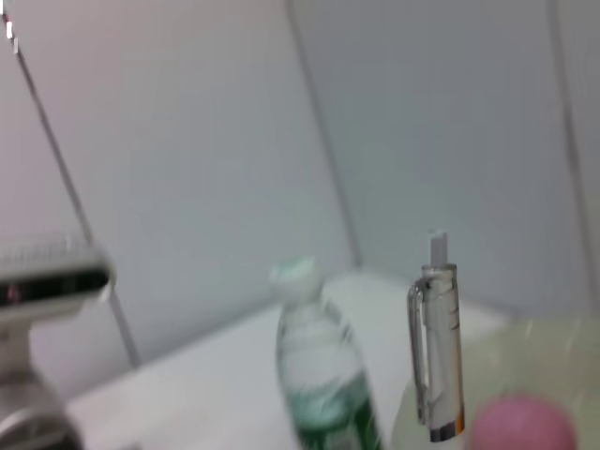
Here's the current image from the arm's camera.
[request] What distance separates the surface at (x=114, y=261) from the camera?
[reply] It's 763 millimetres away.
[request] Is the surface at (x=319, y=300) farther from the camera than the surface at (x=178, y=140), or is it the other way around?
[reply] The surface at (x=178, y=140) is farther.
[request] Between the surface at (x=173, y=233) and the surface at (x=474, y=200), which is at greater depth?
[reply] The surface at (x=173, y=233) is further away.
